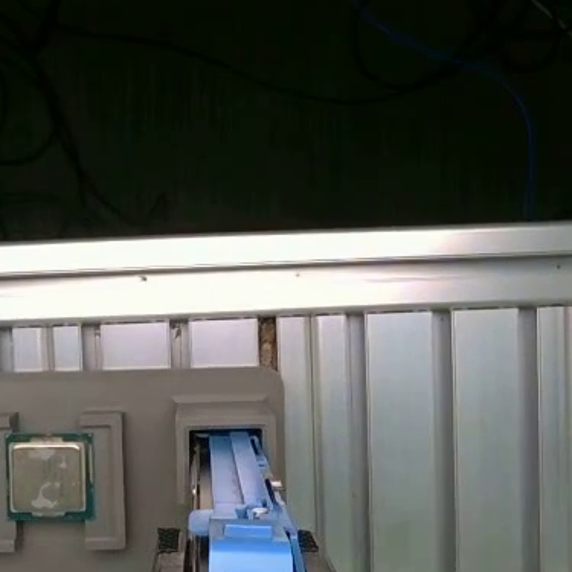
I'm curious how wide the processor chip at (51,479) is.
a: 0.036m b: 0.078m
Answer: a
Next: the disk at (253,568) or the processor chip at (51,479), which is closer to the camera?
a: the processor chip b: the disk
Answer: b
